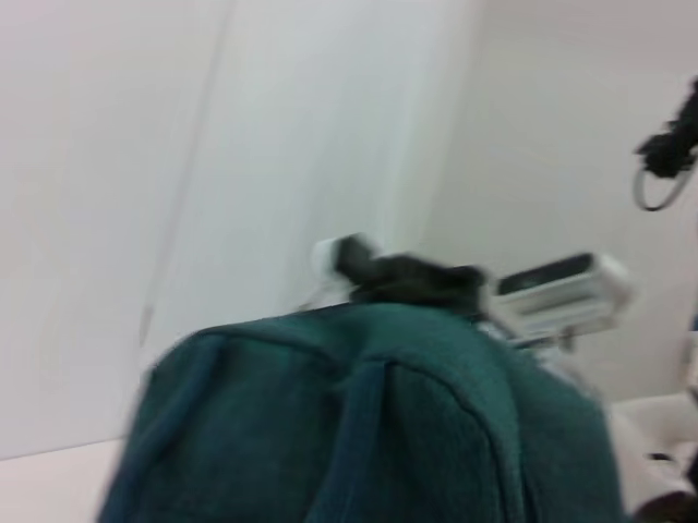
camera range to the point at (194,296) (inches) = 30
the point at (63,463) depth value (inches) = 24
which farther the point at (396,214) vs the point at (165,246) = point at (396,214)
the point at (374,128) depth (inches) = 45
